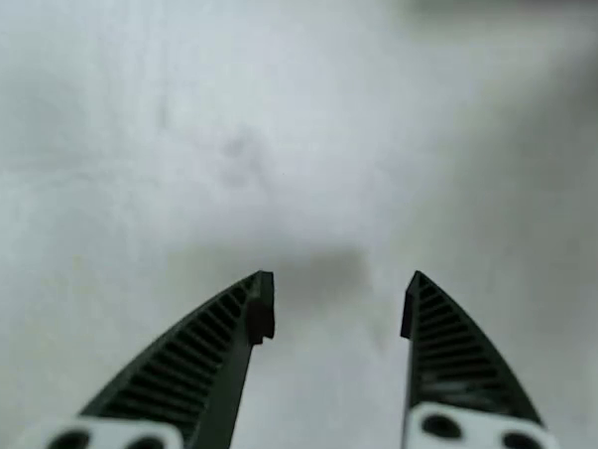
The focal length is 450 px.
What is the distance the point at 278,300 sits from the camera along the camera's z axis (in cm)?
14.8

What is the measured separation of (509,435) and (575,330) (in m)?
0.084

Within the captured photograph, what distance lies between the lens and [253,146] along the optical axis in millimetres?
155

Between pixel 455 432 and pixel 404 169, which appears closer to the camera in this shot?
pixel 455 432

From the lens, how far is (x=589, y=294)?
138 millimetres

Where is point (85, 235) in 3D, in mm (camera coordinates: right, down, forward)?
(-75, 4, 157)

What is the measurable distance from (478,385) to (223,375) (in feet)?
0.163

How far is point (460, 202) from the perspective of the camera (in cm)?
14.5

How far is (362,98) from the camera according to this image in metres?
0.153

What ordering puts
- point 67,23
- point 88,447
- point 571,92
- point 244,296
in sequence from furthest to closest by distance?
1. point 67,23
2. point 571,92
3. point 244,296
4. point 88,447

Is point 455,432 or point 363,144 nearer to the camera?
point 455,432

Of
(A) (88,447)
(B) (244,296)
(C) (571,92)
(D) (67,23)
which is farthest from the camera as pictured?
(D) (67,23)

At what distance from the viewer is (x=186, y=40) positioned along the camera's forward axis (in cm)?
16.2

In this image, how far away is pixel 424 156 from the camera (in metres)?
0.148

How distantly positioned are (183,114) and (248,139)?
0.083 ft

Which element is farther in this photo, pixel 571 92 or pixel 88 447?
pixel 571 92

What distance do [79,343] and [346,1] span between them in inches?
5.88

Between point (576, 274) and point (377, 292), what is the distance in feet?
0.200

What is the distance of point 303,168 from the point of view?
0.498 ft

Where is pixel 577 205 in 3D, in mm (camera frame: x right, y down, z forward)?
(87, -6, 142)

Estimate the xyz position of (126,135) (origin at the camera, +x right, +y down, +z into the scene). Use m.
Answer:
(-0.062, -0.032, 0.160)

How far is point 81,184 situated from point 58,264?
0.096 ft

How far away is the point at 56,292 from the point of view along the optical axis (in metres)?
0.155
